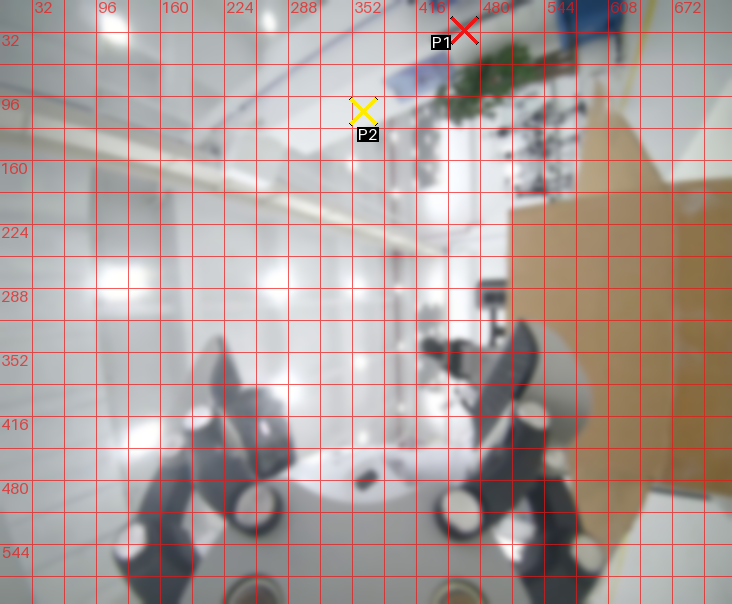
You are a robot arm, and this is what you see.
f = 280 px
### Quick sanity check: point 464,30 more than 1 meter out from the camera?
yes

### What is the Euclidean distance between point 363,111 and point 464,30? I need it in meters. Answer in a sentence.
Point 464,30 lies at a distance from point 363,111 of about 1.43 meters.

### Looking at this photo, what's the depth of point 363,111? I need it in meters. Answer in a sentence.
By my estimate, point 363,111 is 3.58 meters from the camera.

